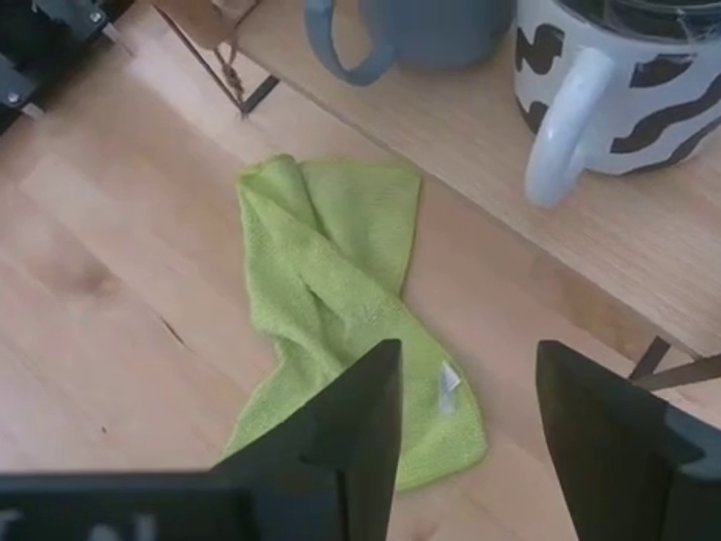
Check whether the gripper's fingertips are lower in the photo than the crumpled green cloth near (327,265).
Yes.
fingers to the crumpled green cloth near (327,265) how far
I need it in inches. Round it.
11 inches.
